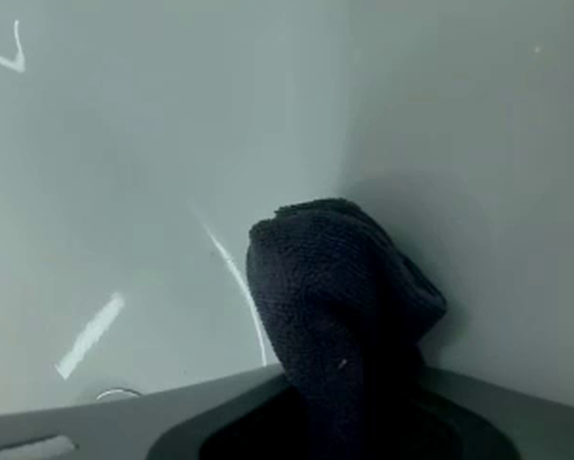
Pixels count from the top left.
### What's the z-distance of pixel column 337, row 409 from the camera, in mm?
Roughly 82 mm.

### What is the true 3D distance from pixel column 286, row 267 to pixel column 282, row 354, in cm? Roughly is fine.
It's about 3 cm.

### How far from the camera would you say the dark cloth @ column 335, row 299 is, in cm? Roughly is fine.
8 cm.

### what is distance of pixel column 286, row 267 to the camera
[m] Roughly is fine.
About 0.09 m from the camera.

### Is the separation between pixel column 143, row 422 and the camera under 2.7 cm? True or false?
False.

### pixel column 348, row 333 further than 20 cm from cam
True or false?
False.

